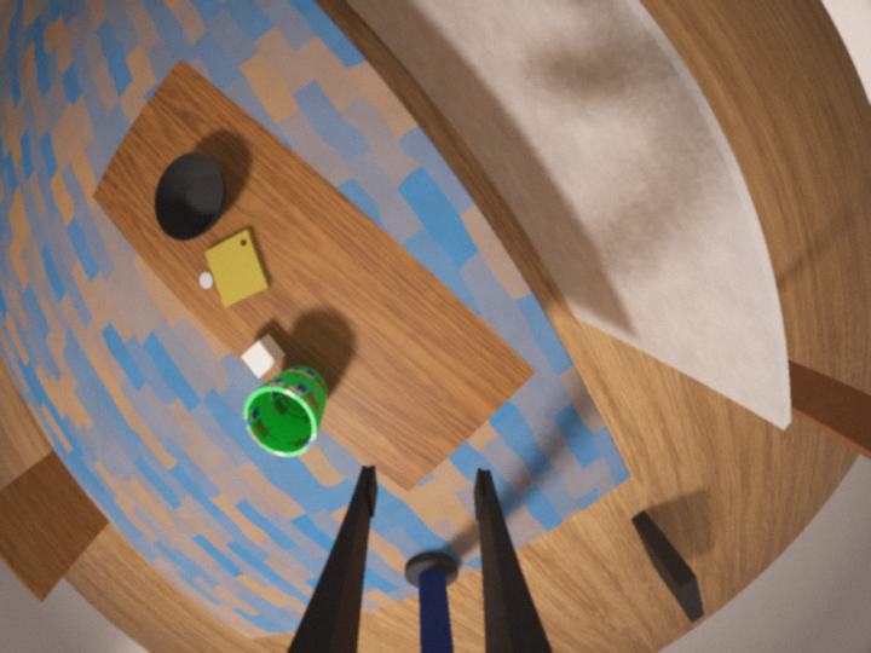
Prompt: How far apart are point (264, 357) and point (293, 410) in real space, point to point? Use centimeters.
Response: 9

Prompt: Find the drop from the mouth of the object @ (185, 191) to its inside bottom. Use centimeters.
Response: 4

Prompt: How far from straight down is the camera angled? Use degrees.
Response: 13

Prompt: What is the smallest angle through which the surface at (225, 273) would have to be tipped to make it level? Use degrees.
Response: 0

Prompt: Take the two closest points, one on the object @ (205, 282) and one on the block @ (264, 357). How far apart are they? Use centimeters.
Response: 10

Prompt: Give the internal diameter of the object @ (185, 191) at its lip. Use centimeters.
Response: 10

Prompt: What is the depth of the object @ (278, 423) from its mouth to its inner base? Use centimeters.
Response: 9

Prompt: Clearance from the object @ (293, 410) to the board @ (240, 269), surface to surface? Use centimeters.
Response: 10

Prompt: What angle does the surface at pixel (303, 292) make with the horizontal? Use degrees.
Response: 0

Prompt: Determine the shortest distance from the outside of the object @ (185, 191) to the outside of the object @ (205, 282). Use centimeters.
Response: 5

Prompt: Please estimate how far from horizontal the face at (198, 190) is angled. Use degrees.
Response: 0

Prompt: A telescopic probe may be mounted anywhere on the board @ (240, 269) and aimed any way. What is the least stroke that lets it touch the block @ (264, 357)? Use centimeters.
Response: 5

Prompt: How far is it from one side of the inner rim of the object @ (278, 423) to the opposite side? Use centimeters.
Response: 7

